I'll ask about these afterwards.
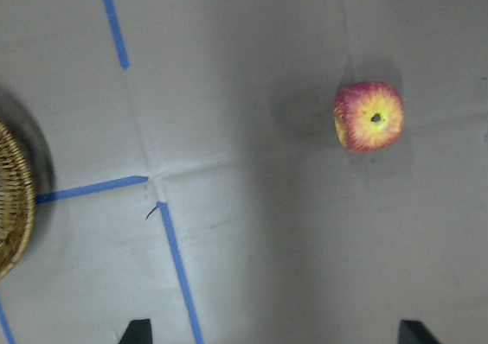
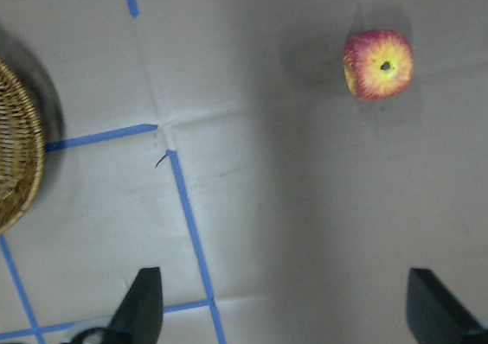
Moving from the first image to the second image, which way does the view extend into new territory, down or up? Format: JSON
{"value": "down"}
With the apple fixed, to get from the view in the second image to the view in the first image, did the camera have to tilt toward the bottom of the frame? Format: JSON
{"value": "no"}
